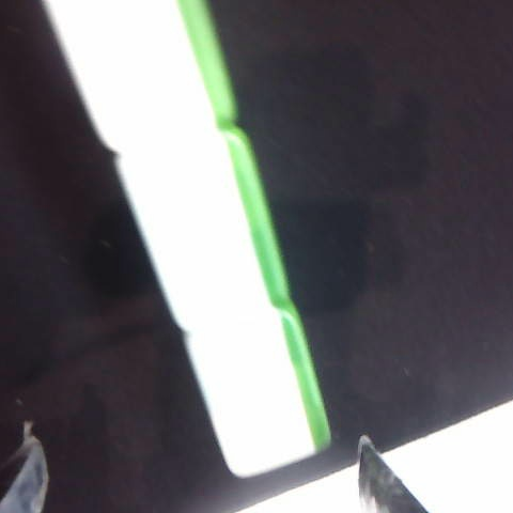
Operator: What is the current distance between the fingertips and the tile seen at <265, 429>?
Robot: Approximately 1.4 centimeters
